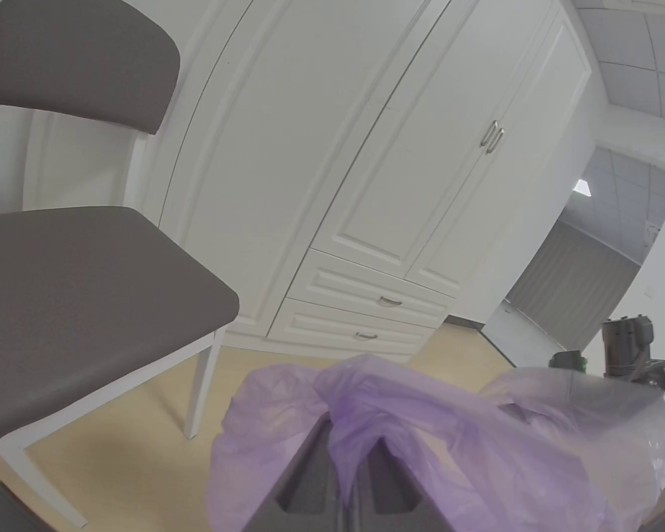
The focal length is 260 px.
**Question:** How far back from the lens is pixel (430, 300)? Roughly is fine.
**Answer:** approximately 105cm

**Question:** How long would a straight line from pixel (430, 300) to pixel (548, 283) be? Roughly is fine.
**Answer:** approximately 585cm

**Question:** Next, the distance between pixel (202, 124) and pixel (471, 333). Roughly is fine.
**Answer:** approximately 263cm

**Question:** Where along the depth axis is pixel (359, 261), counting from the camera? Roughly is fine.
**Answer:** approximately 83cm

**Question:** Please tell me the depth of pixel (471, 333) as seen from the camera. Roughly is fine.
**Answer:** approximately 230cm

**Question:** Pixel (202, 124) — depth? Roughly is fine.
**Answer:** approximately 50cm

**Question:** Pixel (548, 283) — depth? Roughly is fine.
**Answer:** approximately 476cm

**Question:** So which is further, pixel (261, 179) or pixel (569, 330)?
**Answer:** pixel (569, 330)

